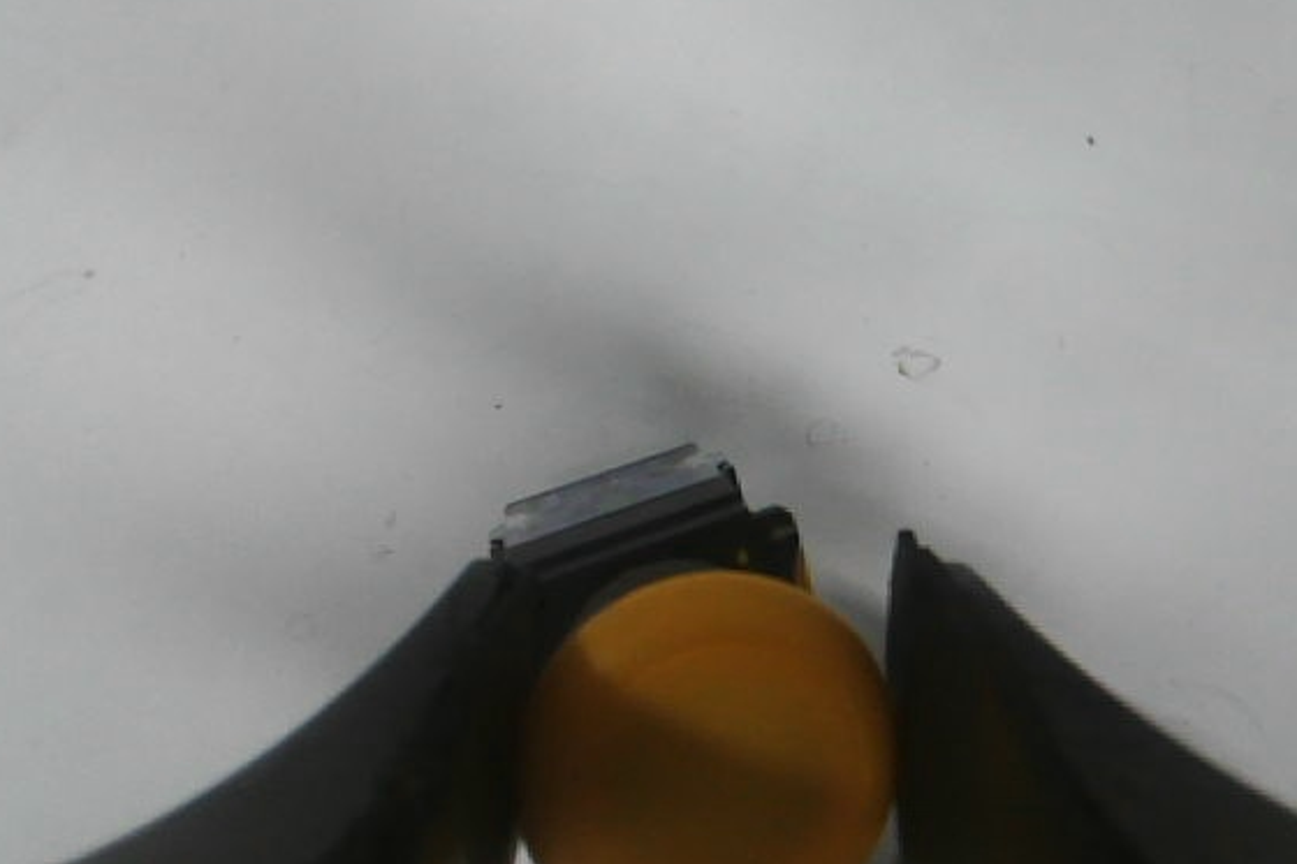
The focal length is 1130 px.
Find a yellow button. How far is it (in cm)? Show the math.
Pixel: (707, 751)
Opposite edges: (524, 764), (890, 764)
Span in the image = 890 - 524 = 366 px
True span ≈ 3.5 cm
Depth = focal length · true span / span in the image = 1130 · 3.5 / 366 = 10.8 cm
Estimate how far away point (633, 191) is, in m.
0.21
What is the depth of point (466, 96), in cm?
20.8
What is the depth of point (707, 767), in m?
0.10
